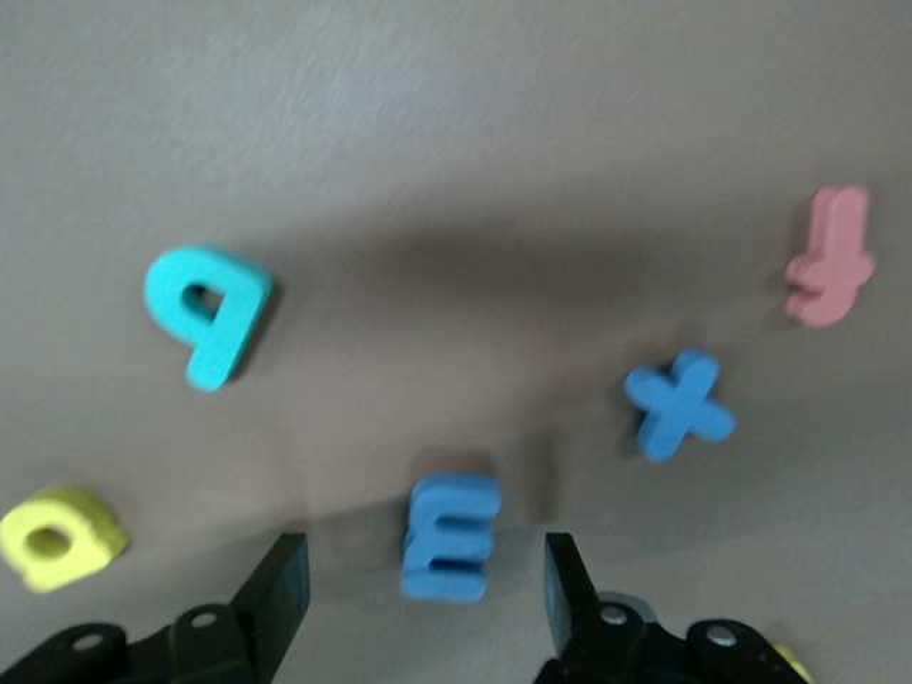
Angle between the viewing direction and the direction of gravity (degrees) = 16
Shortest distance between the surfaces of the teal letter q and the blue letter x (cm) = 9.3
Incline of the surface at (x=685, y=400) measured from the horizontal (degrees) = 2
